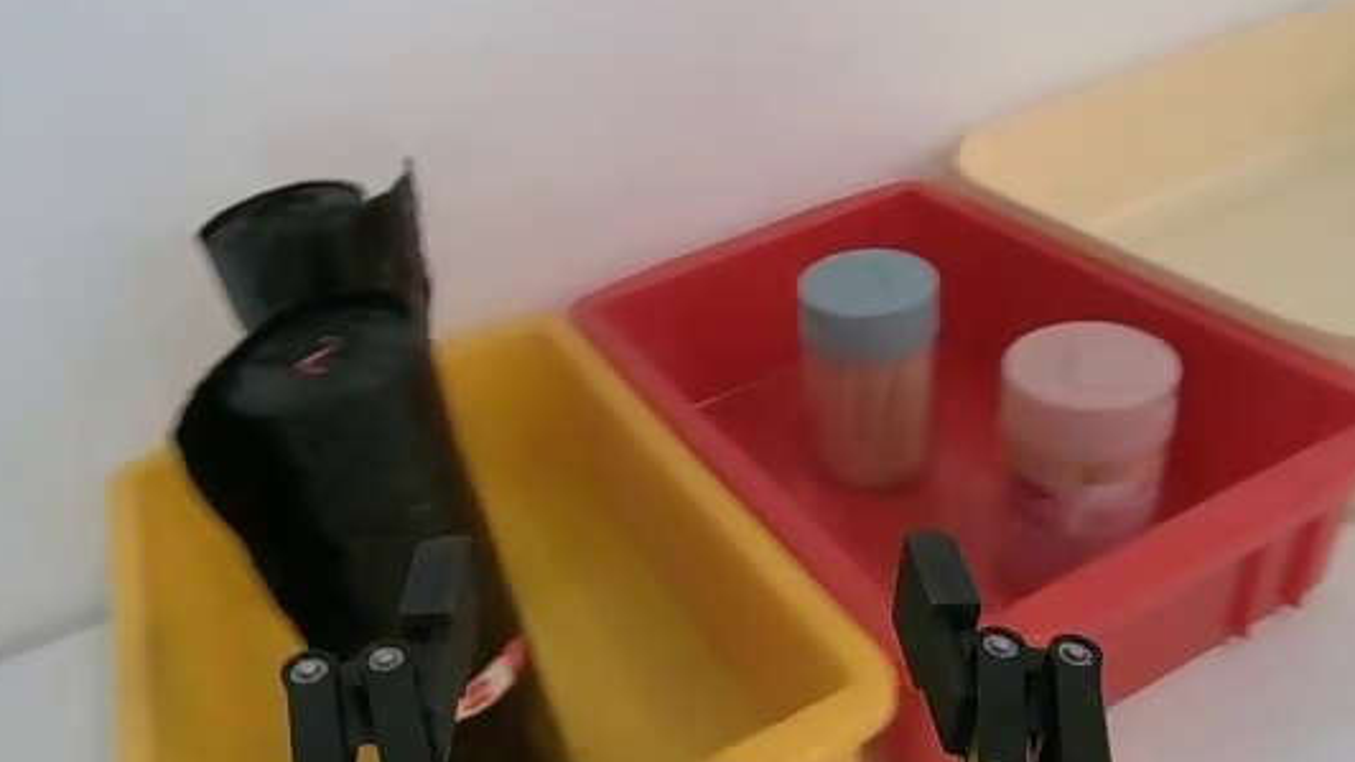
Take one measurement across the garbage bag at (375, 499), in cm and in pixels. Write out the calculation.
Physical size ≈ 5.1 cm
Edges: (237, 536), (466, 476)
Size in pixels = √((466 - 237)² + (536 - 476)²) = 237 px
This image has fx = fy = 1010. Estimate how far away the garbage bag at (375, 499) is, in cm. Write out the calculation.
Distance from the camera = focal length × physical size / size in pixels = 1010 × 5.1 / 237 = 21.7 cm
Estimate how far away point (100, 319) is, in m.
0.371
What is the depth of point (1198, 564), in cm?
27.5
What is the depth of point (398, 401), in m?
0.209
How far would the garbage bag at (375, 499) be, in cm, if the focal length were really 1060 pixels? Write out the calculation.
Distance from the camera = focal length × physical size / size in pixels = 1060 × 5.1 / 237 = 22.8 cm
